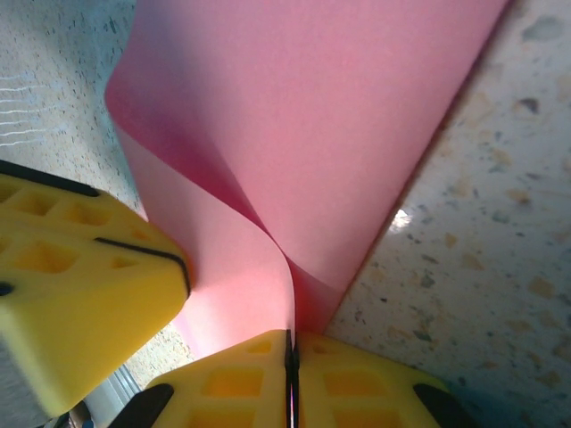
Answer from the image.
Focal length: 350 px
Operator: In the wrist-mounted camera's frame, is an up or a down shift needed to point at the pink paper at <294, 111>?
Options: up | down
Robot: up
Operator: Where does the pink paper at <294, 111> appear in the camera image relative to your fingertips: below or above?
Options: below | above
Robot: above
